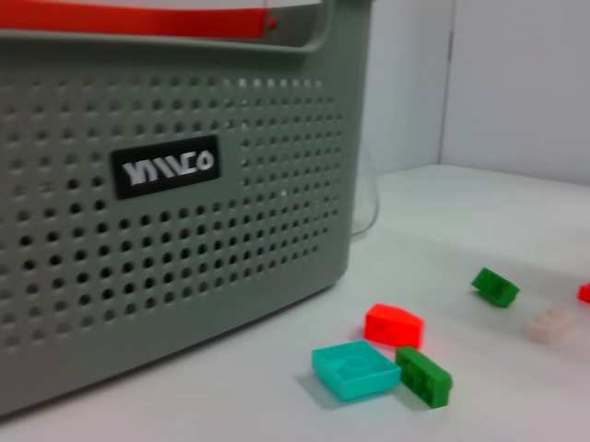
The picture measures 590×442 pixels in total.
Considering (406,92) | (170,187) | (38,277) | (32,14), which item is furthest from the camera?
(406,92)

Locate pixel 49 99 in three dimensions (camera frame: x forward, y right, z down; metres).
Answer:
(0.216, -0.091, -0.048)

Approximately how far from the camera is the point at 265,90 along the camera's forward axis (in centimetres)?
29.4

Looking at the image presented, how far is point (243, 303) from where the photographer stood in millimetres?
314

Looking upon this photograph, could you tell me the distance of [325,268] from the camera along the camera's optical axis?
1.220ft

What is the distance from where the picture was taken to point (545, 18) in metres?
0.80

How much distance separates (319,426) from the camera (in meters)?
0.25

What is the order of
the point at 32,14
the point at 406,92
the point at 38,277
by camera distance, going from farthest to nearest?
the point at 406,92, the point at 32,14, the point at 38,277

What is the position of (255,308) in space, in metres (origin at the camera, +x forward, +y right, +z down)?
(0.324, -0.019, 0.048)

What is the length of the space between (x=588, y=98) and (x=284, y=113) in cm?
64.1

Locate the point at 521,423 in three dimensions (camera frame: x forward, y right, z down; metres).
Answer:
(0.255, 0.104, 0.090)

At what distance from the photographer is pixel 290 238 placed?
33.4cm

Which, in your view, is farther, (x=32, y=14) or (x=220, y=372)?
(x=32, y=14)

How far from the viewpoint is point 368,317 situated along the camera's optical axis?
32.2cm

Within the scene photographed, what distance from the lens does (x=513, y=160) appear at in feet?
2.83

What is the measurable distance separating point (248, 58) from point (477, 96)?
68.9 cm

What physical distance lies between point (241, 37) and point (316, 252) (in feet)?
0.72

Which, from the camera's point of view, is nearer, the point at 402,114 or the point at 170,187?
the point at 170,187

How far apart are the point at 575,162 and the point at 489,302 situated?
1.717 ft

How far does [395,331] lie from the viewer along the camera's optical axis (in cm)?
31.6

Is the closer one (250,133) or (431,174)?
(250,133)

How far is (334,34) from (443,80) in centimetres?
62.7

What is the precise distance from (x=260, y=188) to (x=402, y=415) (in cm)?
13.6
